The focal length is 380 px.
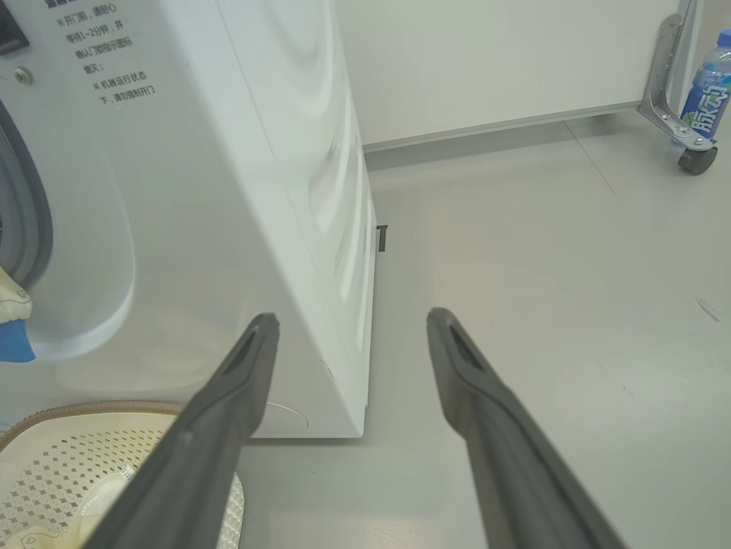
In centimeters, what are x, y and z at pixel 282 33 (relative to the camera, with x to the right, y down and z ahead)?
(-6.2, -18.1, 27.6)

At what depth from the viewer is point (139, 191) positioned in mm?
207

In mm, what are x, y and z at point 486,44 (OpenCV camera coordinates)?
(222, -419, 676)

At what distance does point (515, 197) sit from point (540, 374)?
1.272ft

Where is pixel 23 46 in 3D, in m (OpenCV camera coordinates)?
(-0.169, -0.113, 0.171)

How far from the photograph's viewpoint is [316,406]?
15.37 inches

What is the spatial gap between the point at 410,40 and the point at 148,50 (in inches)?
24.85

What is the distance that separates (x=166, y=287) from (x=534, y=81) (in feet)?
2.506

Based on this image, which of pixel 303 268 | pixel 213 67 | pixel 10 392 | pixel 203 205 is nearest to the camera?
pixel 213 67

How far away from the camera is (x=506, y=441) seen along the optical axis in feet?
0.233

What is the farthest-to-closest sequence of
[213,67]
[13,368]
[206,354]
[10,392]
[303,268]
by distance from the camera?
[10,392], [13,368], [206,354], [303,268], [213,67]

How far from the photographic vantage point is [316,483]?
0.446 meters

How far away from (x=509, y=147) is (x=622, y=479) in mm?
702

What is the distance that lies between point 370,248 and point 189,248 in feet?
1.344

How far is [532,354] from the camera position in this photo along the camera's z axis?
51.5 centimetres

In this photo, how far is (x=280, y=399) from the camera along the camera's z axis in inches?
15.12

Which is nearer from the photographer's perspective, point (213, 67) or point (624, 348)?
point (213, 67)

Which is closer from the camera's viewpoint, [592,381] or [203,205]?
[203,205]

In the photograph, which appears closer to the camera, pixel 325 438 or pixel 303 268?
pixel 303 268

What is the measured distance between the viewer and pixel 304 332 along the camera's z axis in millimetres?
297

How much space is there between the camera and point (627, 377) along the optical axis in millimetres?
469

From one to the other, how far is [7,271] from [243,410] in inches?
13.45

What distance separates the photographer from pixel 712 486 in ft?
1.230
